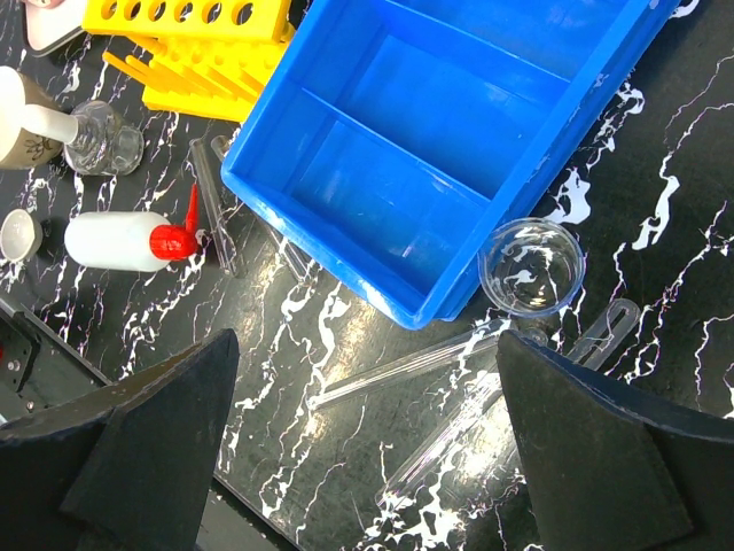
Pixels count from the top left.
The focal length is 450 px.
Query: To get to the blue bin seen at [414, 125], must the yellow holed tube rack seen at [212, 79] move right or left in the picture?
A. right
B. left
Result: A
Query: what side of the gripper is the bottle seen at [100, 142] on, horizontally speaking, in this image?
A. left
B. right
Result: A
